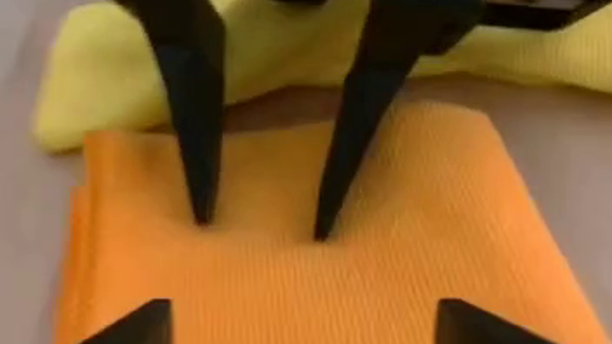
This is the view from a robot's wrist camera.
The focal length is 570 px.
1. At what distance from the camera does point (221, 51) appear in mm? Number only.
190
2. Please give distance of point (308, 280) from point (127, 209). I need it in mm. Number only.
68
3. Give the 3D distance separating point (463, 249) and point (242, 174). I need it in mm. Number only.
80
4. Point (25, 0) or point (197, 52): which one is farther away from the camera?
point (25, 0)
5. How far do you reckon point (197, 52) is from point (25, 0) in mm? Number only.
169
